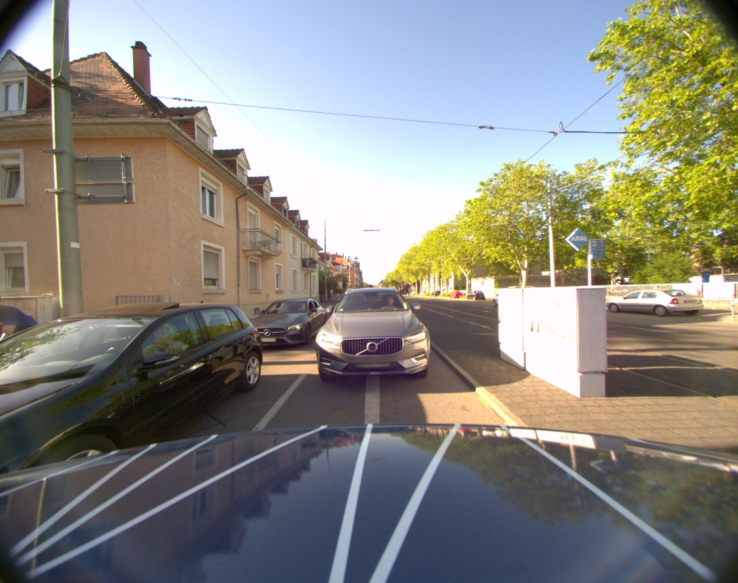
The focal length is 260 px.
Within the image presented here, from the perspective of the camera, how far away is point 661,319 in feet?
43.0

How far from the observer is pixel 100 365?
3.24 metres

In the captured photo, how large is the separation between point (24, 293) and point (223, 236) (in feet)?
22.8

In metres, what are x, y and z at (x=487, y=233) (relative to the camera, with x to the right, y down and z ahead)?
(13.61, -7.08, 30.16)

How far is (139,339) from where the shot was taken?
2.63 m

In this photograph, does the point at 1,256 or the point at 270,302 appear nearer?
the point at 1,256

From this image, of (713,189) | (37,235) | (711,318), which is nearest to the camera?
(37,235)

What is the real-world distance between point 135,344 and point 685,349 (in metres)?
10.7

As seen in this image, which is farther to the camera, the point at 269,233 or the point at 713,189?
the point at 269,233

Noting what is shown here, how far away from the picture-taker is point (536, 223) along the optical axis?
3032 cm

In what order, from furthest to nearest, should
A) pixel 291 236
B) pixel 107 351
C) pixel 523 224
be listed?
pixel 523 224
pixel 291 236
pixel 107 351

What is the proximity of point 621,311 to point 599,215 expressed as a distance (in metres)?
13.4

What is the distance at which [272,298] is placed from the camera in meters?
18.8

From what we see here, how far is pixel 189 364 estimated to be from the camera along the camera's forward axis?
2928 millimetres

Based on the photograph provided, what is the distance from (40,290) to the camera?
30.3ft

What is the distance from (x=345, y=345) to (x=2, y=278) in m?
14.2

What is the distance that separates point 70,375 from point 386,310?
16.7ft

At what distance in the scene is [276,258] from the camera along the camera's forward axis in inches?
771

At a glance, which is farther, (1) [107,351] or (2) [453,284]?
(2) [453,284]

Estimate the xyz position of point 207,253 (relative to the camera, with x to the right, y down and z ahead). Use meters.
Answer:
(-7.39, -1.87, 11.77)

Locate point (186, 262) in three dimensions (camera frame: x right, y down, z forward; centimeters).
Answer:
(-723, -124, 1019)

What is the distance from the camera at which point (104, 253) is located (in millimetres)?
9211

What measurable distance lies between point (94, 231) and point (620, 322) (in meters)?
21.1
